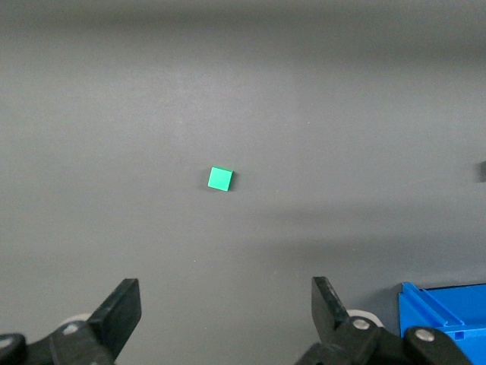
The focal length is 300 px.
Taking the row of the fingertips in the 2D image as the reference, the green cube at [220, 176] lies above it.
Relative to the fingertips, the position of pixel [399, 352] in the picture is lower.
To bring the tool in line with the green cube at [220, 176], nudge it left.
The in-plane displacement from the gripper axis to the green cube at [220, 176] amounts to 35 millimeters to the left and 46 millimeters up.
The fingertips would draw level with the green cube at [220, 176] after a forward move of 372 millimeters.
